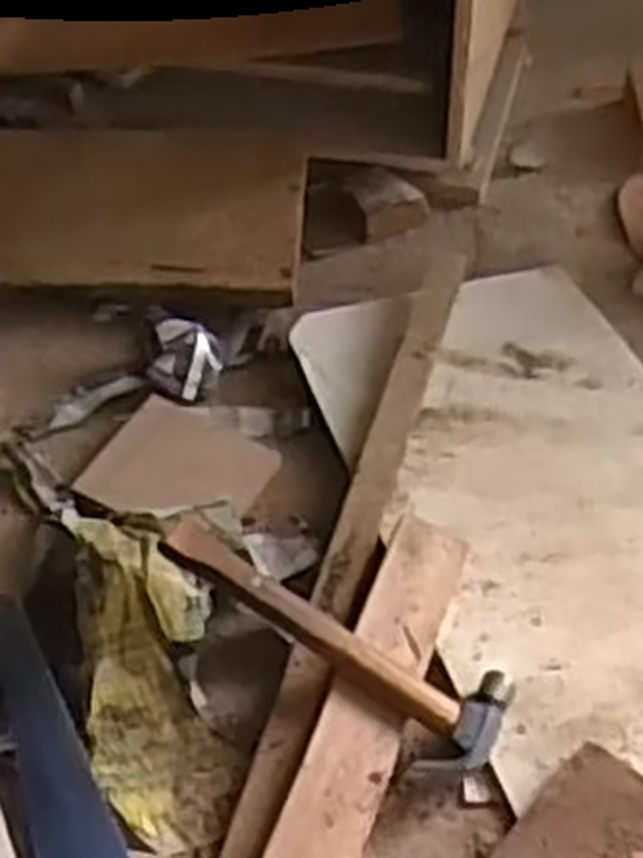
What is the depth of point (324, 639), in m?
0.832
